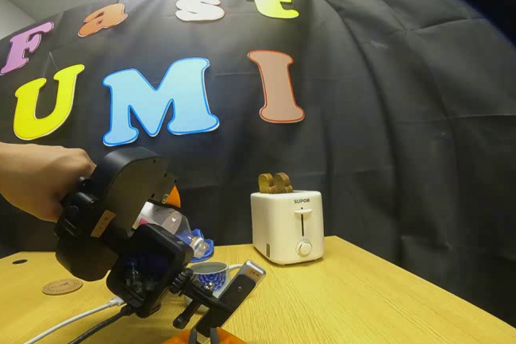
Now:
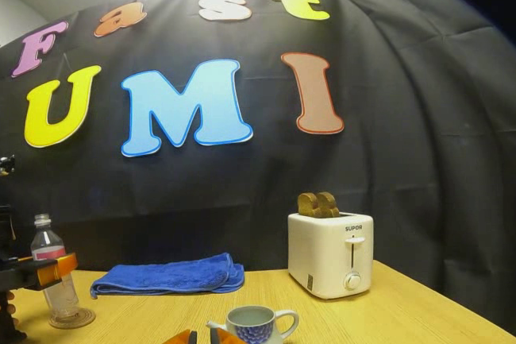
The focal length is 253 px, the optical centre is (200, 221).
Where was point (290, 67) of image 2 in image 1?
[256, 64]
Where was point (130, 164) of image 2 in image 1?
[110, 153]
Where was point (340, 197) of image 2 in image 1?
[299, 178]
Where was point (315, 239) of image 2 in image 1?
[269, 211]
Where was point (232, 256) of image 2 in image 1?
[202, 232]
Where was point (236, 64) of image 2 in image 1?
[206, 62]
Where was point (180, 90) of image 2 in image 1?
[155, 86]
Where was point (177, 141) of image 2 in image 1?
[152, 131]
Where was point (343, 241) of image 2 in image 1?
[292, 212]
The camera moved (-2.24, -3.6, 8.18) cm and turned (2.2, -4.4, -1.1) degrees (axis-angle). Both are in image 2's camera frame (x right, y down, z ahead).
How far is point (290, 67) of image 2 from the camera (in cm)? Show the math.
Match in image 1: (256, 64)
Lens distortion: too large to triangulate
Depth by eye ~ 58.3 cm
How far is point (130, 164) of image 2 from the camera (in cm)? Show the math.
Match in image 1: (110, 153)
Lens distortion: too large to triangulate
Depth by eye ~ 64.5 cm
